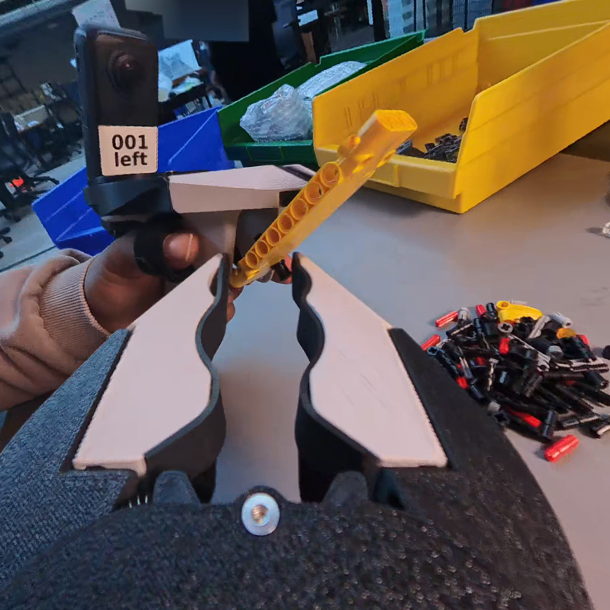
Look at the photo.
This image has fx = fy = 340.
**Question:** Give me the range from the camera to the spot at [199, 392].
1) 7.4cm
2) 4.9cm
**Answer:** 1) 7.4cm

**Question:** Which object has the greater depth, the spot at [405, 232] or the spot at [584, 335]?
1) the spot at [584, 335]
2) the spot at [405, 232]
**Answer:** 2) the spot at [405, 232]

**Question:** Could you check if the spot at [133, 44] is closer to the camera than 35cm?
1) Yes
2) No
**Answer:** 1) Yes

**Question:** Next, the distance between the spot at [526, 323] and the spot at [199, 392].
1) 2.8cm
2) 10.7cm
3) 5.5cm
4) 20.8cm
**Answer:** 4) 20.8cm

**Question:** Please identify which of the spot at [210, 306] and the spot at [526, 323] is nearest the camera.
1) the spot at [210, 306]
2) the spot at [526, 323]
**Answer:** 1) the spot at [210, 306]

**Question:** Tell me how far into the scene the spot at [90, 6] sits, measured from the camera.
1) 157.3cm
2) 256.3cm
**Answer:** 1) 157.3cm

